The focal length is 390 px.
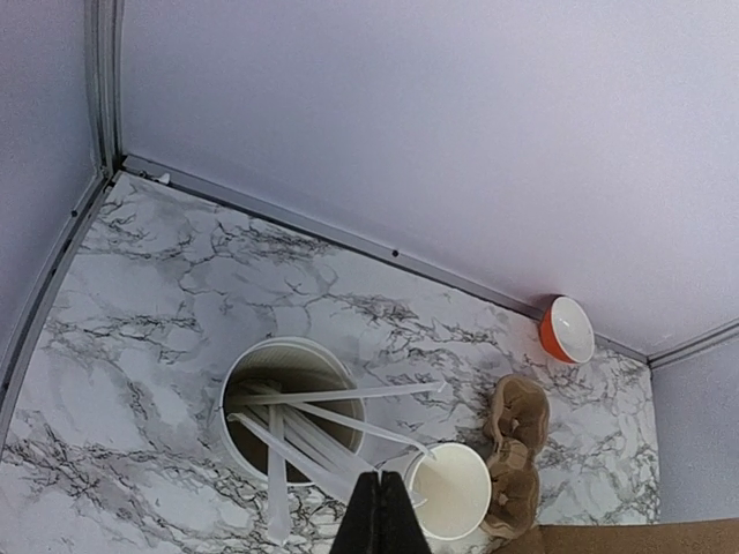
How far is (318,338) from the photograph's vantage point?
1.470 ft

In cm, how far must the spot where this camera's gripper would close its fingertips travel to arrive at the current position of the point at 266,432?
20.2

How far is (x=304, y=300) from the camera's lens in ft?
1.52

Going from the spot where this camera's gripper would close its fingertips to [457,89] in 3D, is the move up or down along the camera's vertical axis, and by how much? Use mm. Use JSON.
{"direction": "up", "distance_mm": 242}

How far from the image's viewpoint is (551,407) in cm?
56.9

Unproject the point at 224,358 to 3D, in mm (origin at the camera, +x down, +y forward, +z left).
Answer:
(78, 389, 161)

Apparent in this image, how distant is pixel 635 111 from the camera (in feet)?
1.04

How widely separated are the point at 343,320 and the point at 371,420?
0.412 feet

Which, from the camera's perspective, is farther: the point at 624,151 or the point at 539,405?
the point at 539,405

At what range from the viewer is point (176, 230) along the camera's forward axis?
422mm

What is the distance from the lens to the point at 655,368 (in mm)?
811

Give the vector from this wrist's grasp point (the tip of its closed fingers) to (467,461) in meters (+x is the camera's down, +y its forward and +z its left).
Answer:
(0.109, 0.234, -0.082)

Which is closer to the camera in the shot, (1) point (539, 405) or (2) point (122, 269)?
(2) point (122, 269)

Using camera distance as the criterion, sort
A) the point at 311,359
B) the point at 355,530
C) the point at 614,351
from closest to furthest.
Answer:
the point at 355,530, the point at 311,359, the point at 614,351

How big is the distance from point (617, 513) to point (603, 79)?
70.2 centimetres

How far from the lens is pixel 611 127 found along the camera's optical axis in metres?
0.34

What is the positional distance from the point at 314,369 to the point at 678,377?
3.013 feet

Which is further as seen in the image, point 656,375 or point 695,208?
point 656,375

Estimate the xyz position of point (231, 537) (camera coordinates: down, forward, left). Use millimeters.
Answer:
(248, 310, 142)

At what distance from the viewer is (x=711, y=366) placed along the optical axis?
26.28 inches

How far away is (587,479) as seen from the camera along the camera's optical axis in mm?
539

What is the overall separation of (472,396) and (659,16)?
1.635 feet

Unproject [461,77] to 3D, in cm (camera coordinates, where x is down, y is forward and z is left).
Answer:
(-19.6, 32.9, -8.0)

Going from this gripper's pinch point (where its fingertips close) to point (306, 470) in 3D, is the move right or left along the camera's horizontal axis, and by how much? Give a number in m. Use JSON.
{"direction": "left", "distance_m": 0.047}

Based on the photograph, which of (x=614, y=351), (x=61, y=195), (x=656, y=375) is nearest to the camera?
(x=61, y=195)

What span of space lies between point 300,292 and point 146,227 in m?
0.21

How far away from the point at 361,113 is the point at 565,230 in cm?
31.2
